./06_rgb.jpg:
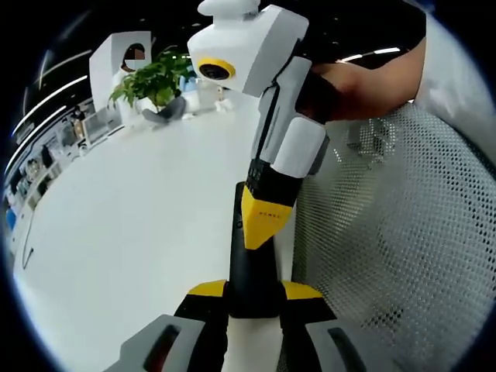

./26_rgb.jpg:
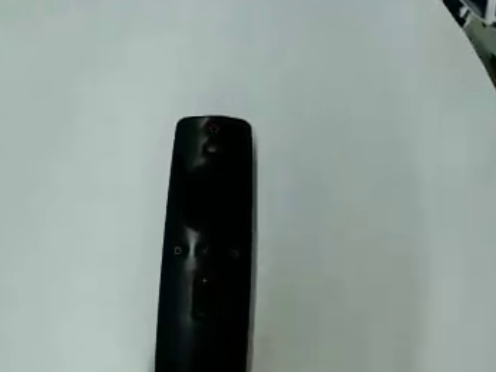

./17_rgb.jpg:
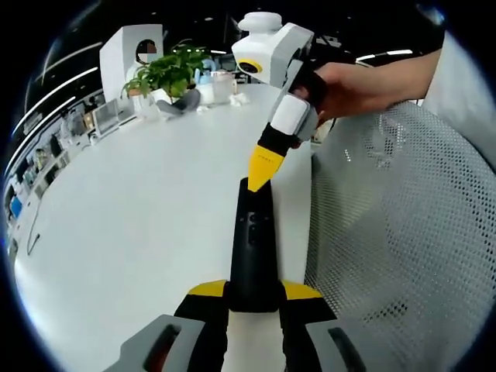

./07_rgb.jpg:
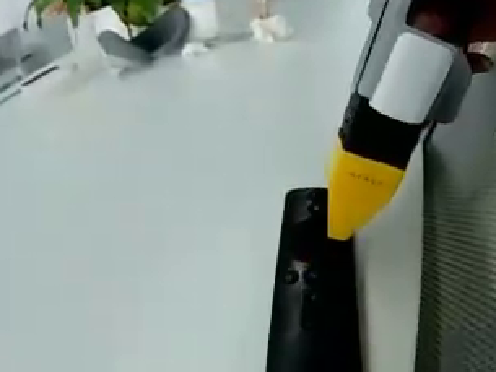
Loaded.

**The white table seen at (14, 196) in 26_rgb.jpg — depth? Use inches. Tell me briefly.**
Roughly 4.9 inches from the viewpoint.

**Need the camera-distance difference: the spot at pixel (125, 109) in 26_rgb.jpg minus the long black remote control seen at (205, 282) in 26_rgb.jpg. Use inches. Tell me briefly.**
1.9 inches.

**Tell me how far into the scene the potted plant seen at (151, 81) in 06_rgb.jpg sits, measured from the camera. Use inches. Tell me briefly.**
The potted plant seen at (151, 81) in 06_rgb.jpg sits about 15.4 inches away.

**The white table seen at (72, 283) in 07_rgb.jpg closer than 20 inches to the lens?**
yes

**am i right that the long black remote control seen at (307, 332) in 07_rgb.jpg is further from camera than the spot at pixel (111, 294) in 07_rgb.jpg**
no

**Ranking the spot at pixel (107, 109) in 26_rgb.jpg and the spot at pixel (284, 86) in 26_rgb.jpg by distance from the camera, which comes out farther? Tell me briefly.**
It's the spot at pixel (284, 86) in 26_rgb.jpg.

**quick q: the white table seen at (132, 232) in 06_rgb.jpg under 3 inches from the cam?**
no

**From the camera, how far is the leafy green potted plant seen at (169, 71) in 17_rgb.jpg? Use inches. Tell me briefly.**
Somewhere near 16.0 inches.

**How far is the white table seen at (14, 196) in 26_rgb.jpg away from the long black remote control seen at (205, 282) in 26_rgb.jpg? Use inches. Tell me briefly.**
Somewhere around 4.4 inches.

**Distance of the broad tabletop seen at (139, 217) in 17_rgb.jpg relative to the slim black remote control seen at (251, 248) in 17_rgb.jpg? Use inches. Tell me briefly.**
Just about 6.1 inches.

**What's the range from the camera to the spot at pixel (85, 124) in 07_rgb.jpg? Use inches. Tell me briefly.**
Close to 15.6 inches.

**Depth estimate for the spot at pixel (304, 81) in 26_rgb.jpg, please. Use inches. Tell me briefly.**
Roughly 7.1 inches from the viewpoint.

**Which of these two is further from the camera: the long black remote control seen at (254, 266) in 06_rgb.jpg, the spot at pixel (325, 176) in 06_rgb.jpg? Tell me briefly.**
The spot at pixel (325, 176) in 06_rgb.jpg sits farther back.

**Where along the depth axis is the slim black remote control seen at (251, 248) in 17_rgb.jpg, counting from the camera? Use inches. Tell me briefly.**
5.2 inches, roughly.

